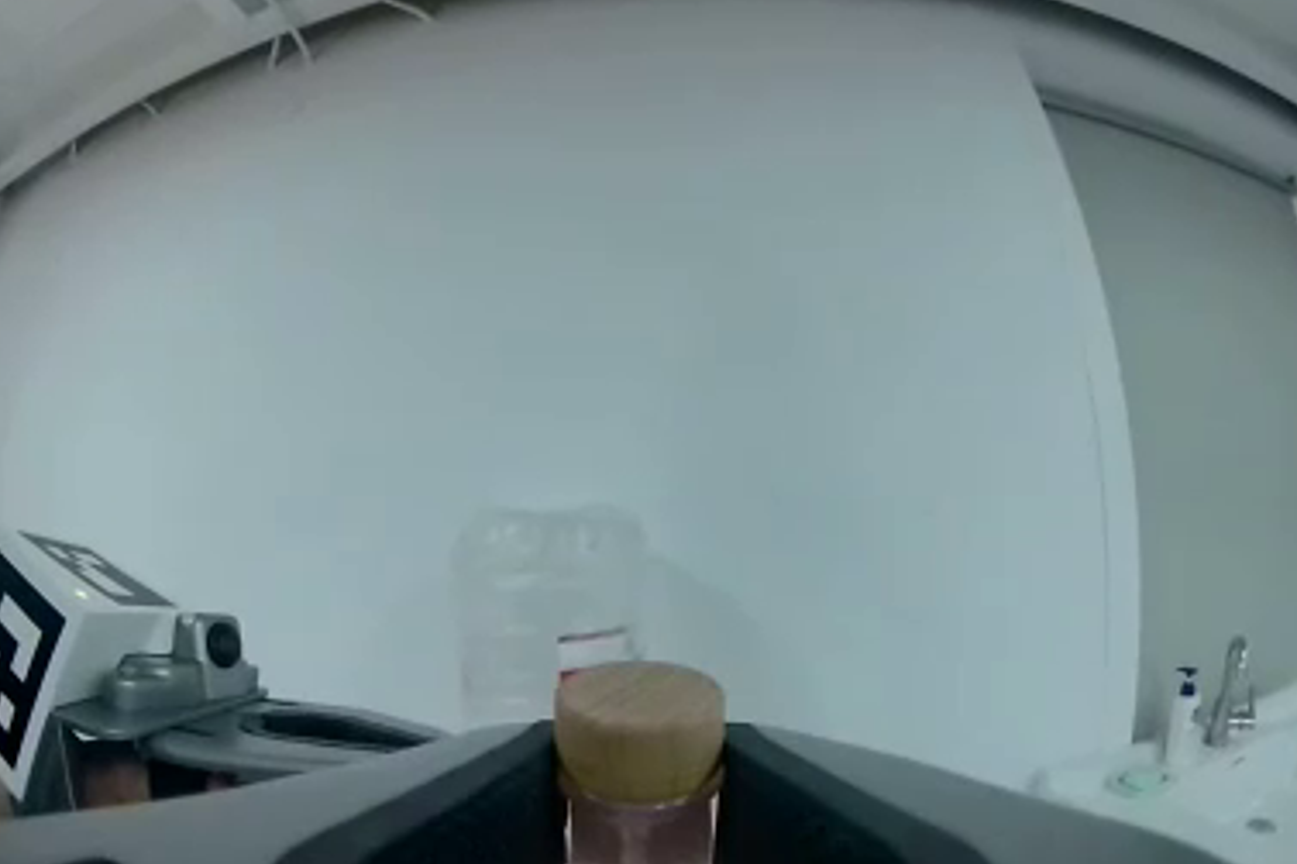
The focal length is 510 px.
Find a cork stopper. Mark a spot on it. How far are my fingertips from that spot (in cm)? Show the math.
Where the fingertips would meet: at (623, 723), depth ≈ 10.7 cm
Cork stopper: at (645, 734), depth ≈ 9.0 cm
Forward = object depth − fingertip depth = 9.0 − 10.7 = -1.7 cm
Right of the fingertips ≈ 0.5 cm
Down from the fingertips ≈ -0.6 cm
Total distance = √(forward² + right² + down²) = √((-1.7)² + 0.5² + (-0.6)²) = 1.9 cm
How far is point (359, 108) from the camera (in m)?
1.05
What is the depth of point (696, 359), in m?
0.92
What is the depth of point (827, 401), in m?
0.90
